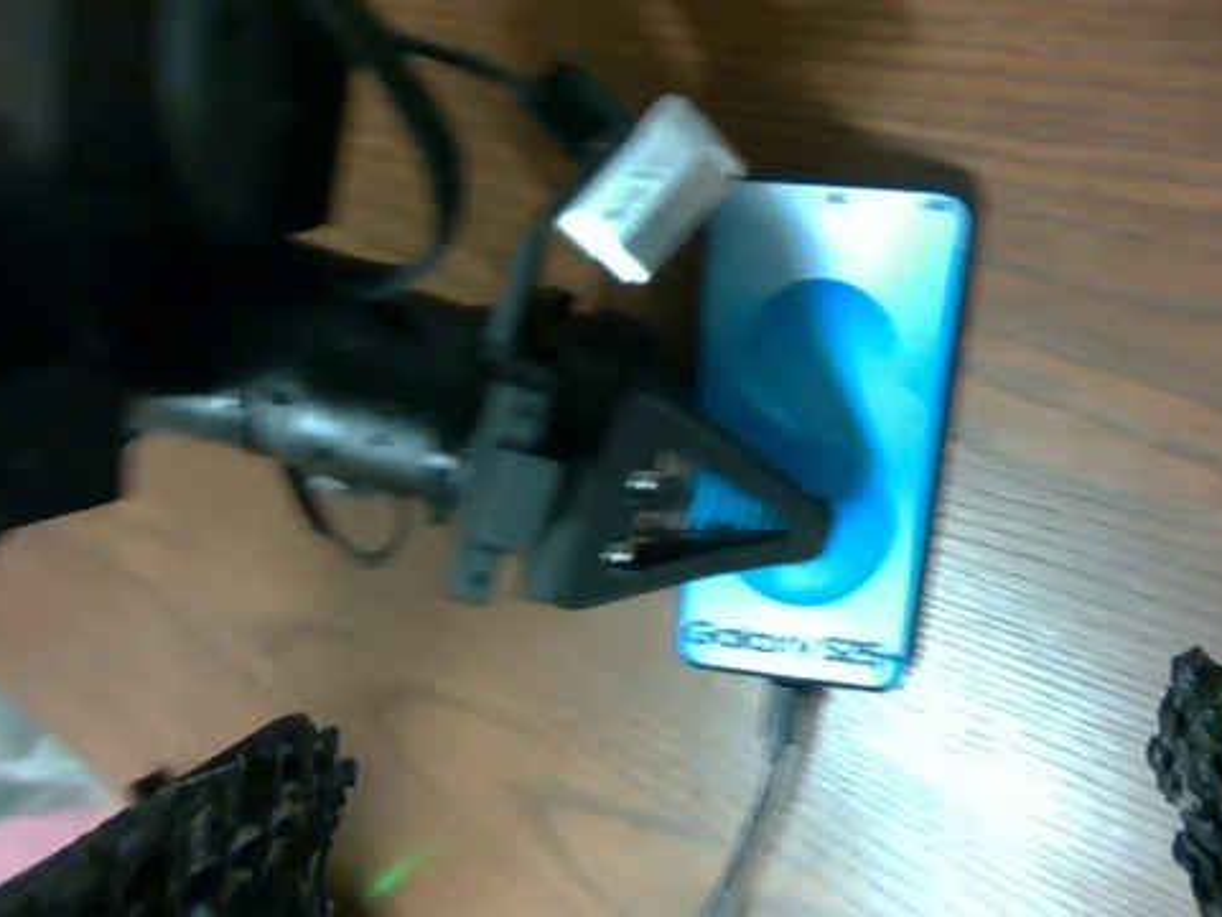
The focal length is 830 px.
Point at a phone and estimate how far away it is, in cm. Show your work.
Position in the image: (836, 258)
Endpoints: (794, 678), (844, 183)
Apparent size = sqrt((844 - 794)**2 + (678 - 183)**2) = 498 px
Actual size ~ 15.6 cm
Distance from the camera = focal length * actual size / apparent size = 830 * 15.6 / 498 = 26.0 cm
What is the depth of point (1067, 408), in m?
0.229
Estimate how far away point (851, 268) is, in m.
0.242
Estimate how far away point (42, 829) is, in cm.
88.6
